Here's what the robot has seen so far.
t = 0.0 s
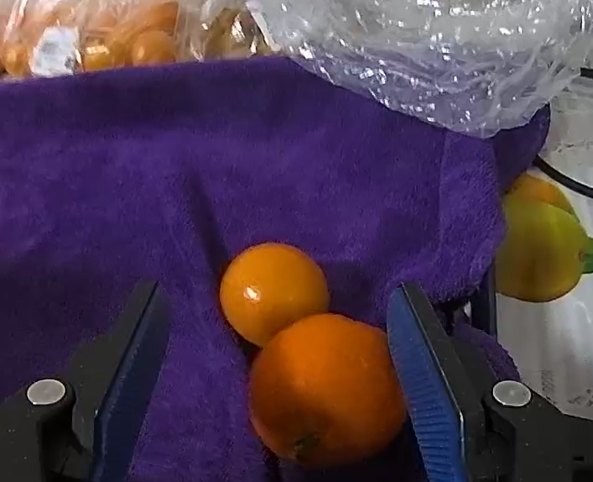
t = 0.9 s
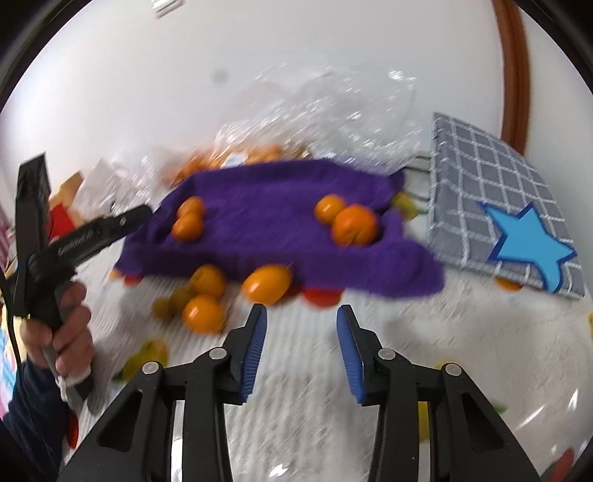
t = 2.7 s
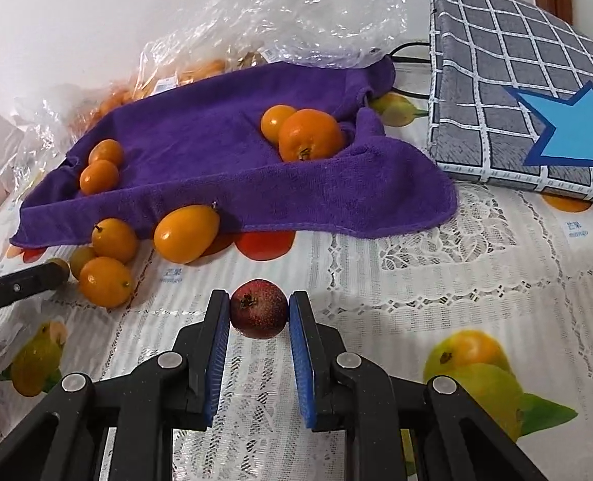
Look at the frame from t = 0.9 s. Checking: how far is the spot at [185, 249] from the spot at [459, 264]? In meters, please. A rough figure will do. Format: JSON {"estimate_m": 0.27}
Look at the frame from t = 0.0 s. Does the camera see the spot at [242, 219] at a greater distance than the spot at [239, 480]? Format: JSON {"estimate": true}
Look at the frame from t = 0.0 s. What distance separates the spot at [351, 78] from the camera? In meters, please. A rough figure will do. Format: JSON {"estimate_m": 0.21}
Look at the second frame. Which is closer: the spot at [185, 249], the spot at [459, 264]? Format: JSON {"estimate": "spot at [459, 264]"}
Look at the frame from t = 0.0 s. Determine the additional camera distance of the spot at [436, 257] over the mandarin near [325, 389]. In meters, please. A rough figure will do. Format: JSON {"estimate_m": 0.03}
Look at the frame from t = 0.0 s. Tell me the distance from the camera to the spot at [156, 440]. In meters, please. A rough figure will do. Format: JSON {"estimate_m": 0.15}
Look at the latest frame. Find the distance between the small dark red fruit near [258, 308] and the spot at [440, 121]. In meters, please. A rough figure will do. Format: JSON {"estimate_m": 0.17}
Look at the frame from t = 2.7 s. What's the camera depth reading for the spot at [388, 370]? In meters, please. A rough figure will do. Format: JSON {"estimate_m": 0.12}
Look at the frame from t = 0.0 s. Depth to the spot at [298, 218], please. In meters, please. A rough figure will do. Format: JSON {"estimate_m": 0.21}
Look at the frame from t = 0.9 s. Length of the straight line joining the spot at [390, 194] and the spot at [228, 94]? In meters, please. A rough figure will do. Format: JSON {"estimate_m": 0.45}
